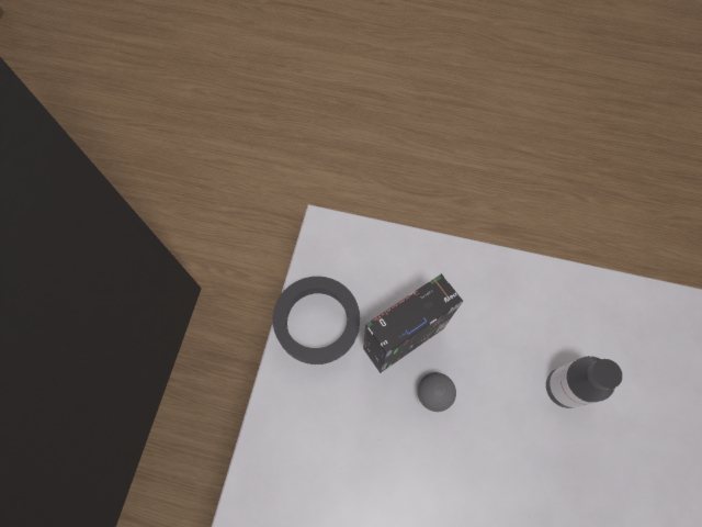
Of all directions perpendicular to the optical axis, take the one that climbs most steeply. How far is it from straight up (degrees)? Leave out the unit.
69

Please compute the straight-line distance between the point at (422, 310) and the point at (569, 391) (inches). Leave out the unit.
7.6

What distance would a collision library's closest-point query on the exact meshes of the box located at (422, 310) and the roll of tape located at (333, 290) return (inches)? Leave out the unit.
0.5

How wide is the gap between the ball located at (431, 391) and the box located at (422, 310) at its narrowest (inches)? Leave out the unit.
1.4

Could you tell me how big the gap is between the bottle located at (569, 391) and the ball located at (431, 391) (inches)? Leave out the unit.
4.5

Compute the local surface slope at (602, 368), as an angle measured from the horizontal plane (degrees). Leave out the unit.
0

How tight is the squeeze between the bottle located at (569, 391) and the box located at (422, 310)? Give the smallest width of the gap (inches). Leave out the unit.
5.4

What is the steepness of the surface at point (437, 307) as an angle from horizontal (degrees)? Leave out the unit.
0

